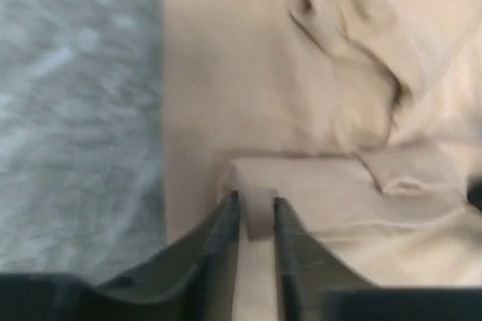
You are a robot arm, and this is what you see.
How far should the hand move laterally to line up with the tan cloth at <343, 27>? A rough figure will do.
0.04 metres right.

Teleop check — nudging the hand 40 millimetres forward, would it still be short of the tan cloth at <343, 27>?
Yes.

